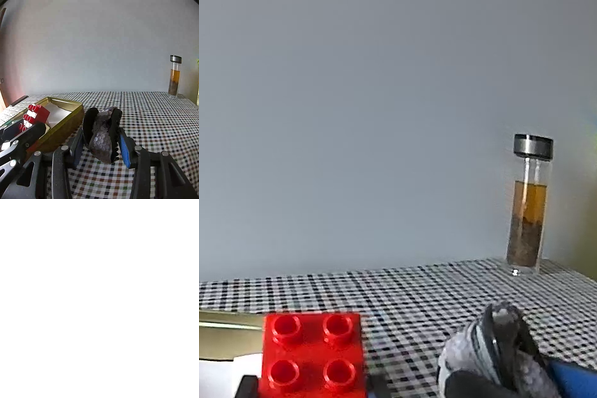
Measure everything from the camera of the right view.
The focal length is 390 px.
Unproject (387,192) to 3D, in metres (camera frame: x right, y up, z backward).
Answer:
(-0.014, 0.008, -0.553)

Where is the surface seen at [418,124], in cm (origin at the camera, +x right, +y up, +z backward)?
(3.2, 10.7, -55.9)

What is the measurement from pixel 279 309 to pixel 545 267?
0.465 meters

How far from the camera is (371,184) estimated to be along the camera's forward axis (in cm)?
54.1

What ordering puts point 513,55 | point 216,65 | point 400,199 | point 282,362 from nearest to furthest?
point 282,362
point 216,65
point 400,199
point 513,55

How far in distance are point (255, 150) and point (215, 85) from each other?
10.2 centimetres

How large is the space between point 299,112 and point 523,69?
38.9 centimetres

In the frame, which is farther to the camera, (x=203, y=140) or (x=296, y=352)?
(x=203, y=140)

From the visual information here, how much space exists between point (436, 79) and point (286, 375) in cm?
52.7

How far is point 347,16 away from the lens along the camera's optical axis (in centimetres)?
49.6

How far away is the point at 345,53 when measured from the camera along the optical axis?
1.650 ft

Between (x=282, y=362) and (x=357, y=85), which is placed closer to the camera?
(x=282, y=362)

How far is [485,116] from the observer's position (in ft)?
1.988

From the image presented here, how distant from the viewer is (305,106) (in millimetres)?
489

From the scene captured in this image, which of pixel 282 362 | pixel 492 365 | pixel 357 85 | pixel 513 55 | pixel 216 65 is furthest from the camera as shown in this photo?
pixel 513 55

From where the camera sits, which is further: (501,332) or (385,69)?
(385,69)

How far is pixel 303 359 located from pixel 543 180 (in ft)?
1.803

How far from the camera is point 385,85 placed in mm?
531

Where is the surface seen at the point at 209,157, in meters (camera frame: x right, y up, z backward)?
(-0.230, 0.060, -0.446)

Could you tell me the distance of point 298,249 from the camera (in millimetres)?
509

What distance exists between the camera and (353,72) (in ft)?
1.676

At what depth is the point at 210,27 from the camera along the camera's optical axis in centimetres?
42.5

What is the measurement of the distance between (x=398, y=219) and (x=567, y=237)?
375mm
